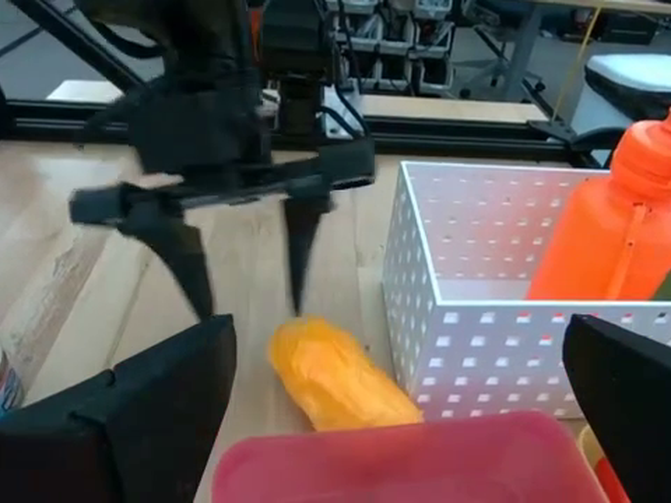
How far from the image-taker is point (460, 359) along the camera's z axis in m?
0.250

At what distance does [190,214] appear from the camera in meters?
0.472

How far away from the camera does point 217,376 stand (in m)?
0.094

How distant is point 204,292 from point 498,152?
455mm

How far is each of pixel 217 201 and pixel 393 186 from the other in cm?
29.6

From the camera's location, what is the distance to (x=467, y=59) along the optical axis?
3.050m

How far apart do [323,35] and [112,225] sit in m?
0.312

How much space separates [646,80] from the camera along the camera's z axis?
1.539 meters

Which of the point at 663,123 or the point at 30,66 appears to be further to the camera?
the point at 30,66

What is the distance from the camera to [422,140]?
0.582m

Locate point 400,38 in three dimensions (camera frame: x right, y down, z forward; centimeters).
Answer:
(29.4, -95.9, 202.6)

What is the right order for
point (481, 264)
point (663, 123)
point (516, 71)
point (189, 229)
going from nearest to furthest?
point (663, 123), point (189, 229), point (481, 264), point (516, 71)

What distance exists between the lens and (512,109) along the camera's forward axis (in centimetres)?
70.2

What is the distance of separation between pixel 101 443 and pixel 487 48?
12.243ft

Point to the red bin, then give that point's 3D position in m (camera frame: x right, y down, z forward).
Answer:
[393, 468], at (0.034, 0.127, 0.261)

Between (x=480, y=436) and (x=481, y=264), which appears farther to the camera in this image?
(x=481, y=264)

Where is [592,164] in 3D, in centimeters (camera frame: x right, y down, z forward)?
(33.2, -11.3, 57.1)

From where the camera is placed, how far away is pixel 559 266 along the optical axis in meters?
0.287
